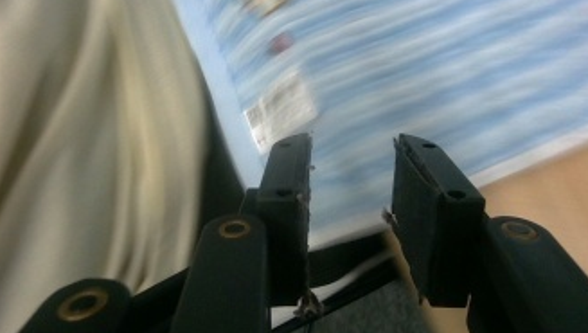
Prompt: Looking at this photo, what's the depth of pixel 569,153, in cm?
Response: around 17.3 cm

Prompt: Has pixel 142,103 got more than 40 cm of space between it and the camera? Reply YES or NO.
Response: NO

Prompt: For the log: distance between pixel 142,103 and the white care label at 283,110, in cm?
Response: around 6.6 cm

Prompt: Camera distance of pixel 320,105, in cm?
Response: around 18.2 cm

Prompt: What depth does the camera see the white care label at 283,110 at, in cm?
Response: around 18.4 cm

Prompt: Is pixel 520,231 or pixel 168,114 the nearer one?
Response: pixel 520,231

Prompt: Depth of pixel 491,146 from the viewer, in cm?
Response: around 17.6 cm

Prompt: How far from the camera would you say pixel 455,81 is, in cm?
Response: around 18.1 cm

